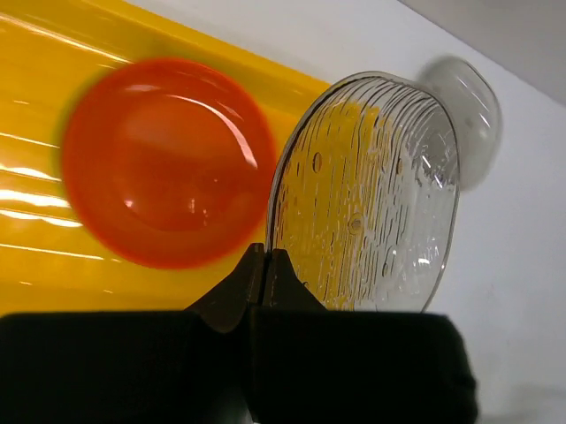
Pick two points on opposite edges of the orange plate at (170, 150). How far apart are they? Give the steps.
Physical size ≈ 14.7 cm
Edges: (168, 58), (168, 267)
Size in pixels = 267 - 58 = 209 px
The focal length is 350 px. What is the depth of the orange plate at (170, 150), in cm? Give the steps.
Depth = focal length · physical size / size in pixels = 350 · 14.7 / 209 = 24.6 cm
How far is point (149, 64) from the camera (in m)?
0.238
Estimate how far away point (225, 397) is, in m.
0.061
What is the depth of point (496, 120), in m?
0.441
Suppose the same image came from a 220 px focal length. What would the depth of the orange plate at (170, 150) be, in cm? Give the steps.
Depth = focal length · physical size / size in pixels = 220 · 14.7 / 209 = 15.5 cm
